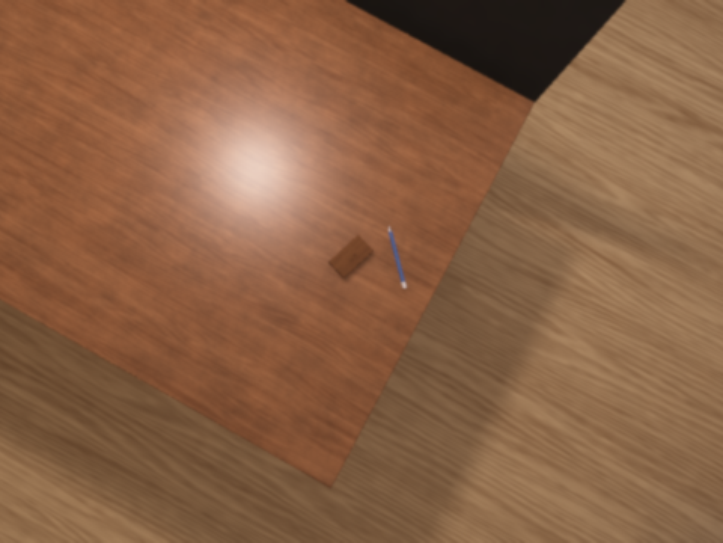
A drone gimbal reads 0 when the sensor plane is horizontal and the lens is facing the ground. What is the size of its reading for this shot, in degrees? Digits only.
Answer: 10
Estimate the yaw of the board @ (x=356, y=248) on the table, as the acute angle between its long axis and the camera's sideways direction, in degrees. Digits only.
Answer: 44
